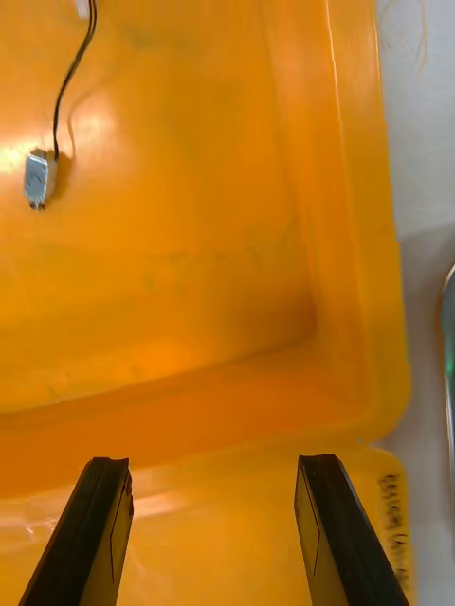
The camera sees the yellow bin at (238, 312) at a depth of 210 mm.
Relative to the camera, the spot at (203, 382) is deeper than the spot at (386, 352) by 65 mm.
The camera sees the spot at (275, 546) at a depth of 275 mm.
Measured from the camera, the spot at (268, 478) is 167 mm away.
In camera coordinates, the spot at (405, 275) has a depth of 210 mm.
